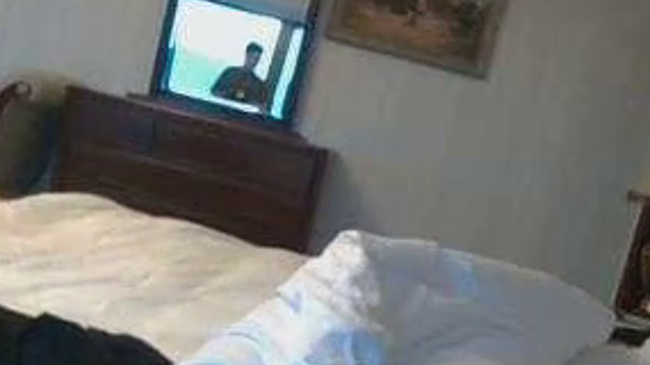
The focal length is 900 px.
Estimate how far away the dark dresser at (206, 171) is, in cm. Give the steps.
Real span ~ 114.0 cm
Opposite edges: (61, 136), (316, 198)
Span in pixels = sqrt((316 - 61)**2 + (198 - 136)**2) = 262 px
Depth = focal length * real span / span in pixels = 900 * 114.0 / 262 = 391.6 cm
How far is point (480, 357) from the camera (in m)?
1.329
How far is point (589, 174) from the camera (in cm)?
447.0
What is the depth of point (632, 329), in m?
2.815
